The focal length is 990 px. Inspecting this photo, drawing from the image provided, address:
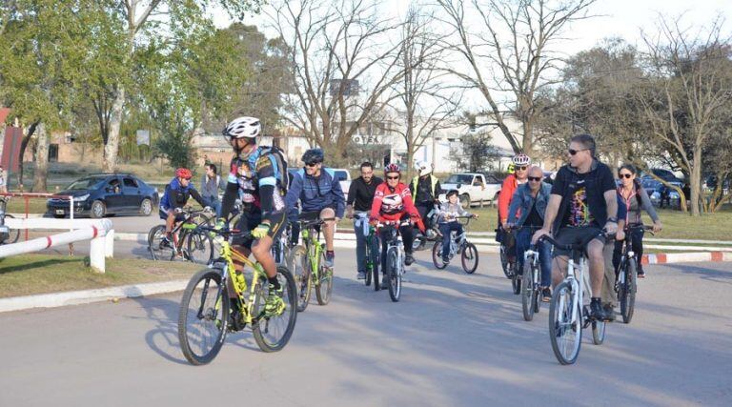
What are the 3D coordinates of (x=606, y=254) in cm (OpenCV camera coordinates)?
(244, 51, 1004)

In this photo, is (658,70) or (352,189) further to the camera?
(658,70)

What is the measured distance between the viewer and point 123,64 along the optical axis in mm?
36875

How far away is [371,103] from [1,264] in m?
33.8

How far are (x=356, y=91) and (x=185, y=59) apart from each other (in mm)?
10400

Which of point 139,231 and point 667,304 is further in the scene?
point 139,231

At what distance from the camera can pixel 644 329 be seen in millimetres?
10359

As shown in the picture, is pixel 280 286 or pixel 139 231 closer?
pixel 280 286

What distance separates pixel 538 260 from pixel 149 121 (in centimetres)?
6038

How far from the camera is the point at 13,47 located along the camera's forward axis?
3566 centimetres

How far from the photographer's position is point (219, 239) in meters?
8.67

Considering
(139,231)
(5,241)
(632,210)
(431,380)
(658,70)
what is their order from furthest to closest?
(658,70) > (139,231) > (5,241) > (632,210) > (431,380)

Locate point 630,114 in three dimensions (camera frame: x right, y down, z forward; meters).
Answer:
(10.64, -3.56, 39.84)

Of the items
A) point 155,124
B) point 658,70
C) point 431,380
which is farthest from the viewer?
point 155,124

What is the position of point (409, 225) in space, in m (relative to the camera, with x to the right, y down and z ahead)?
(0.59, 0.30, 13.45)

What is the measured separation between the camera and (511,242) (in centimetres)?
1347

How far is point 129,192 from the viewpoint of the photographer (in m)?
33.0

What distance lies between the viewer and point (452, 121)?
4384cm

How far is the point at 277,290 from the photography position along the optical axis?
28.0 ft

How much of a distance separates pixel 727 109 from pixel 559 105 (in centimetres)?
643

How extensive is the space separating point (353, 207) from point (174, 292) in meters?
2.71

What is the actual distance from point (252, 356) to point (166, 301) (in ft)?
12.0

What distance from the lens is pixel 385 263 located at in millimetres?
12711
